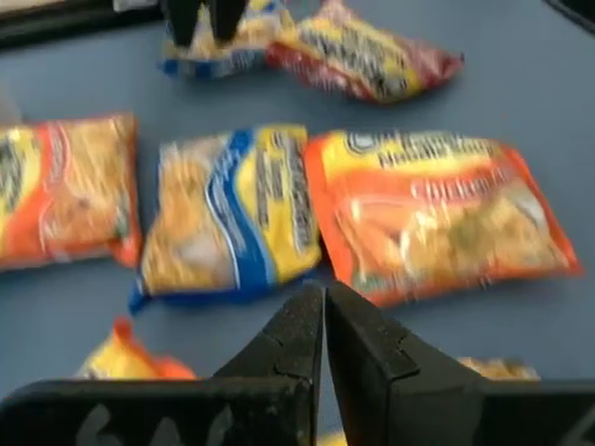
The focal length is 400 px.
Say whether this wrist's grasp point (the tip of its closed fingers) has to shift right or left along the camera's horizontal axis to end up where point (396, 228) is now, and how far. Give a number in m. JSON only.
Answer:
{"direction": "right", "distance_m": 0.044}

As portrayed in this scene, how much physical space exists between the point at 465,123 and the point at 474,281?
0.155m

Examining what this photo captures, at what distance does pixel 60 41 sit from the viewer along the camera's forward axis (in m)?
0.443

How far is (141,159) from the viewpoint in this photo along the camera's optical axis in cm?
31.4

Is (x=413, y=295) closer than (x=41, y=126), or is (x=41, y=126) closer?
(x=413, y=295)

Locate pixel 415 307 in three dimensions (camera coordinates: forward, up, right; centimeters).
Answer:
(22.5, -4.7, 6.6)

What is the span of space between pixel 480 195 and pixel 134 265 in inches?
8.28

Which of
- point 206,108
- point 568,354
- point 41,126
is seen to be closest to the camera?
point 568,354

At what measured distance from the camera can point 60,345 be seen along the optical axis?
224mm

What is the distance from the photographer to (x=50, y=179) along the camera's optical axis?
256 mm

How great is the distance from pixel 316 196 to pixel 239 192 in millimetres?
46

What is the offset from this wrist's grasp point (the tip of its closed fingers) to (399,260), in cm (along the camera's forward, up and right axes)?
(9.6, 0.1, 4.5)

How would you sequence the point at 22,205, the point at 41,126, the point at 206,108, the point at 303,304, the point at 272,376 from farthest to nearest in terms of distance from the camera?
the point at 206,108 > the point at 41,126 > the point at 22,205 > the point at 303,304 > the point at 272,376

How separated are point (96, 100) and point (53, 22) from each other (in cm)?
17.2

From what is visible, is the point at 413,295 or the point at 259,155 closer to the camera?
the point at 413,295

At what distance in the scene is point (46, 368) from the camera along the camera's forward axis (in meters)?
0.216

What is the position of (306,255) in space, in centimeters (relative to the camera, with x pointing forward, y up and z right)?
(22.3, -1.8, 0.5)

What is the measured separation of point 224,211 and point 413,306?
0.392ft

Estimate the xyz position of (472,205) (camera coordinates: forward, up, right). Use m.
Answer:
(0.217, 0.010, 0.094)

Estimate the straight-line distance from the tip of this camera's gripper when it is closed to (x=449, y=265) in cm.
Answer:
12.0

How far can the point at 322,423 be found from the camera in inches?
7.61

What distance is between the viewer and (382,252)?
20.9 centimetres

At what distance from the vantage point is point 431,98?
0.337 m

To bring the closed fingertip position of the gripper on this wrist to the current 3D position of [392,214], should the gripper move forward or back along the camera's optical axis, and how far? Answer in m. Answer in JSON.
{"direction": "forward", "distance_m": 0.106}

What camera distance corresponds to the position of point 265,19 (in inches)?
14.69

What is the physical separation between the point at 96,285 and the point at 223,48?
23.1 cm

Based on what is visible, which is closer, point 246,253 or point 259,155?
point 246,253
